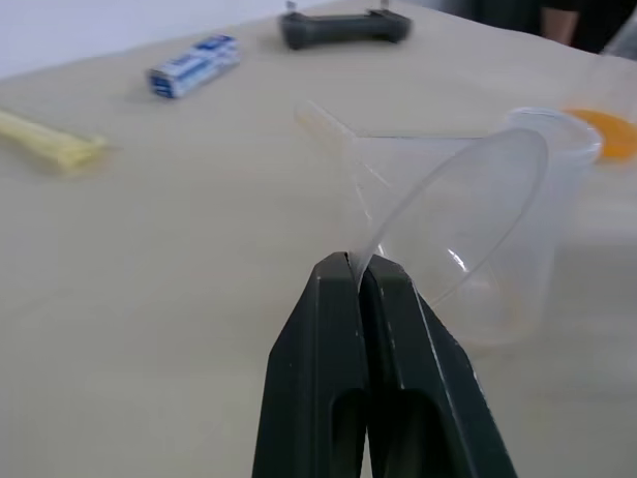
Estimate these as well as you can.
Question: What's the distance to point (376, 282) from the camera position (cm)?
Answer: ~7.5cm

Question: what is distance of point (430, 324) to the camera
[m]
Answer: ~0.067m

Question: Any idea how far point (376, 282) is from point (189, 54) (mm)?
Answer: ~546mm

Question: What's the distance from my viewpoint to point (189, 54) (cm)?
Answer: ~52.8cm

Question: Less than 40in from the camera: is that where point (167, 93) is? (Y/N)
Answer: Y

